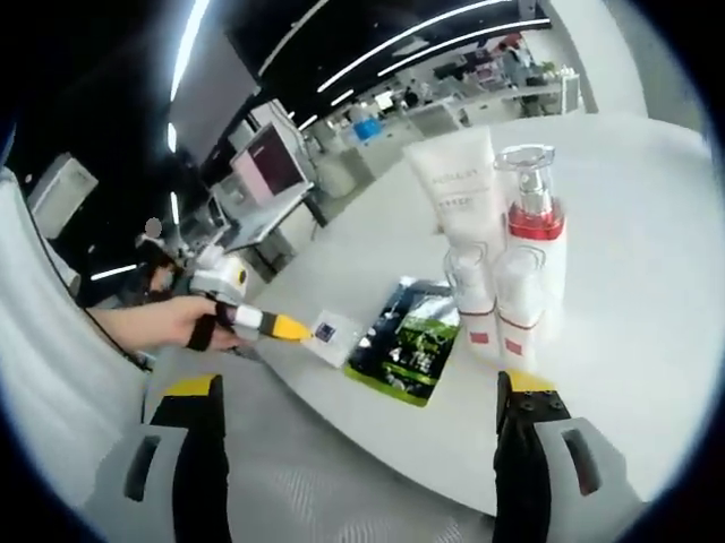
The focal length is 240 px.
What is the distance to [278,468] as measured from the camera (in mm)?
195

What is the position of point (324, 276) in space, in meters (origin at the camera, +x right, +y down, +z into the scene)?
(-0.071, 0.009, 0.491)

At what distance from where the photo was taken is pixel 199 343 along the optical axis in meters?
0.271

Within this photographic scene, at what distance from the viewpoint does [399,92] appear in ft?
11.314

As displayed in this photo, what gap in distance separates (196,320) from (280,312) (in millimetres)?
209

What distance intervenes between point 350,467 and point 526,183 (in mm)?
267

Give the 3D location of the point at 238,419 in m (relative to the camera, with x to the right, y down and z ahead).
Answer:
(-0.185, 0.226, 0.284)

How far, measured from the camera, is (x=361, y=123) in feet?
8.776

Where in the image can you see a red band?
[536, 229]

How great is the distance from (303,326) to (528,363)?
0.251 meters

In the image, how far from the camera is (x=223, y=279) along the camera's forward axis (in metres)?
0.288

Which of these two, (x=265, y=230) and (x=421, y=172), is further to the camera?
(x=265, y=230)

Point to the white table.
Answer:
[634, 272]

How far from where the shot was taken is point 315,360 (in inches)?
12.40

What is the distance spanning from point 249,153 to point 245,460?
0.849m

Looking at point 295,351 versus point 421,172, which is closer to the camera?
point 421,172

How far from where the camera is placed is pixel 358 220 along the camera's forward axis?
64.1 centimetres

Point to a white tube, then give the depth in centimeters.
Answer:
(455, 187), 13.9 centimeters

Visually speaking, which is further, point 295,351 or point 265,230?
point 265,230

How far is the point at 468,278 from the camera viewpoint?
0.443 feet
